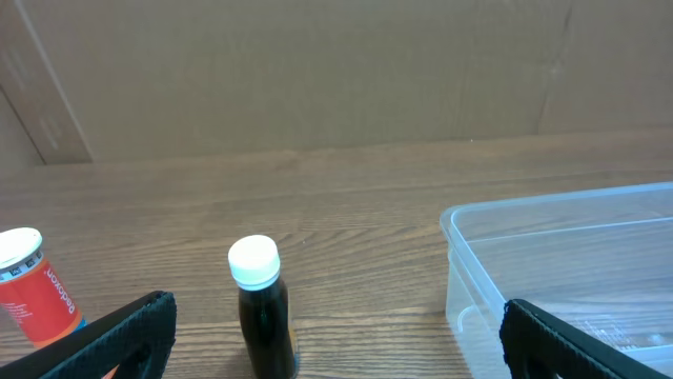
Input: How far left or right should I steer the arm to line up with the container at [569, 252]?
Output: Right by 196 millimeters.
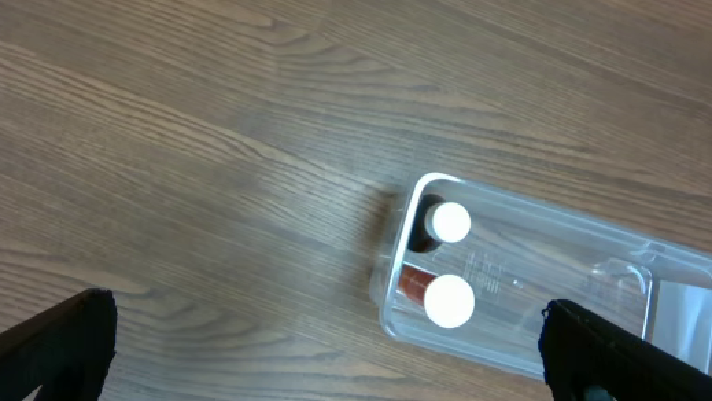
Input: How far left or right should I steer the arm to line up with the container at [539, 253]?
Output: Right by 218 millimeters.
